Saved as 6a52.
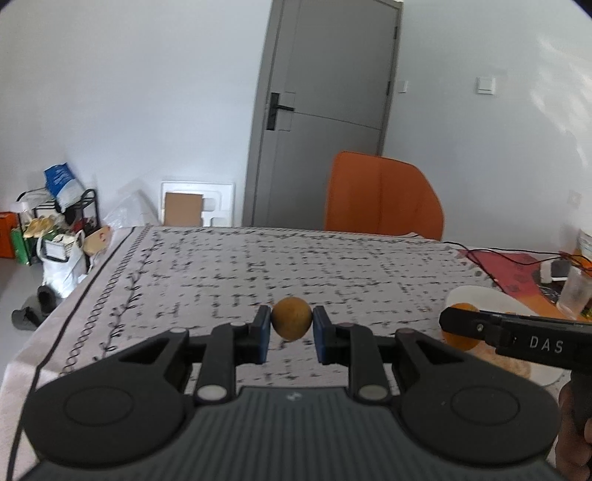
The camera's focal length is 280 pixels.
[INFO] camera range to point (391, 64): 148.3 cm
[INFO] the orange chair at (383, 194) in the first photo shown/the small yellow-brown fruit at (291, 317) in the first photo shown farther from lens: the orange chair
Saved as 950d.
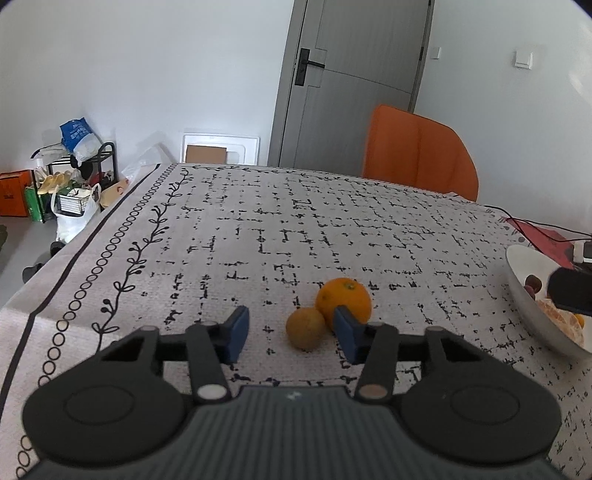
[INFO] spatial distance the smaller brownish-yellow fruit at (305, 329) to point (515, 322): 23.1 cm
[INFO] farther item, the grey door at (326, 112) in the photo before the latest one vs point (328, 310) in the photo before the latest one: the grey door at (326, 112) in the photo before the latest one
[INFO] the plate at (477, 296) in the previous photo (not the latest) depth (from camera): 33.7 cm
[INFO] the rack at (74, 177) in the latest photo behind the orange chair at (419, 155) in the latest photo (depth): 49.3 cm
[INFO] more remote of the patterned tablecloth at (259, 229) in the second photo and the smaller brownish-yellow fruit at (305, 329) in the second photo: the patterned tablecloth
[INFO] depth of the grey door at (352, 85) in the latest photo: 142.3 cm
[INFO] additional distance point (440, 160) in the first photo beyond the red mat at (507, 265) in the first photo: 63.6 cm
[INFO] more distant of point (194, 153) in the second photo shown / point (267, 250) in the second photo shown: point (194, 153) in the second photo shown
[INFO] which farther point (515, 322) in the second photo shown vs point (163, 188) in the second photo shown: point (163, 188) in the second photo shown
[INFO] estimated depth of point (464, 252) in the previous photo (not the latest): 54.7 cm
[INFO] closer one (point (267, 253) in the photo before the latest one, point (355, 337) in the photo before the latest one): point (355, 337) in the photo before the latest one
